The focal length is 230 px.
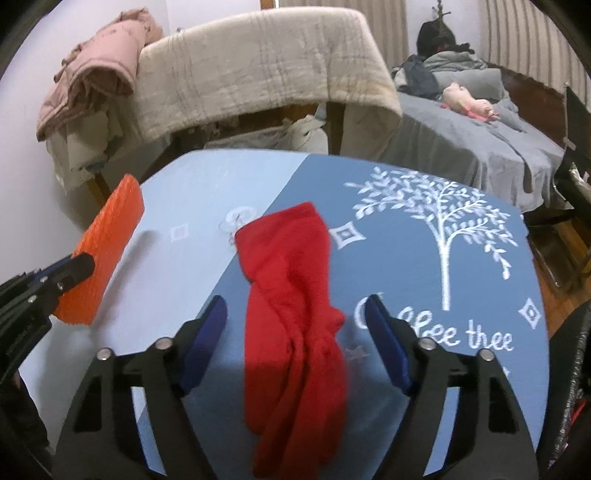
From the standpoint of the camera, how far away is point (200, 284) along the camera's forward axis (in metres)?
0.166

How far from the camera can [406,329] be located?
8.2 cm

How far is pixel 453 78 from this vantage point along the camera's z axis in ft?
2.866

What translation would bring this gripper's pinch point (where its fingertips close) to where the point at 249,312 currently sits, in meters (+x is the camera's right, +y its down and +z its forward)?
(-0.031, 0.009, 0.011)

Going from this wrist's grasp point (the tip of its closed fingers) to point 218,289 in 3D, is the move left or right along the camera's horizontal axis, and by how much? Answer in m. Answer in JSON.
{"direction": "left", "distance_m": 0.060}

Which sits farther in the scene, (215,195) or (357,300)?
(215,195)

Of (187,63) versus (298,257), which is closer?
(298,257)

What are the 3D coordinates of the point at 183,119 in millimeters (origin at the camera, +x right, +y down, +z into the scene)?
(-285, -309, 456)

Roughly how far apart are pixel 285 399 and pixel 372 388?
5.0 centimetres

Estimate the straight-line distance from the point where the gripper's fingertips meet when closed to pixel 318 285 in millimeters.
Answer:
16

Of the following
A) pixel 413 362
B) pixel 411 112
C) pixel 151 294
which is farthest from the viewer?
pixel 411 112

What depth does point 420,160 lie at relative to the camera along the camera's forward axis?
0.740 meters

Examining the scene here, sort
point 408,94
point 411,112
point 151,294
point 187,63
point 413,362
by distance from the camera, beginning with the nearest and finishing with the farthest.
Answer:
1. point 413,362
2. point 151,294
3. point 187,63
4. point 411,112
5. point 408,94

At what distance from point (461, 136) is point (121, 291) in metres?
0.874

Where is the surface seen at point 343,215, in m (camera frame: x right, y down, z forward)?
(0.044, -0.025, 0.208)

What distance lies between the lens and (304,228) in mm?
183

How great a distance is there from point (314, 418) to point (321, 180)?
229mm

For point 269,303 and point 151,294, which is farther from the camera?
point 151,294

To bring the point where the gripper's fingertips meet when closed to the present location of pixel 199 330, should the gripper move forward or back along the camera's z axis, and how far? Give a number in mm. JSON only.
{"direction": "back", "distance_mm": 48}

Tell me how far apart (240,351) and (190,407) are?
0.052 meters

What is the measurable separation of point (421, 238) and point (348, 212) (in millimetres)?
73

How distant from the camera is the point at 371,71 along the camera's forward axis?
0.381 meters

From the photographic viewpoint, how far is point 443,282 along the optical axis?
145 mm

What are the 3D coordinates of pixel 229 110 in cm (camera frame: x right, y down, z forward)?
(-16.0, -31.5, 46.3)

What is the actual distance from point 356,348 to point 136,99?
66.7cm

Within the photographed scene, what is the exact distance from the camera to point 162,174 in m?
0.331

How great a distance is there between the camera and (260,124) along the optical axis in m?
1.962
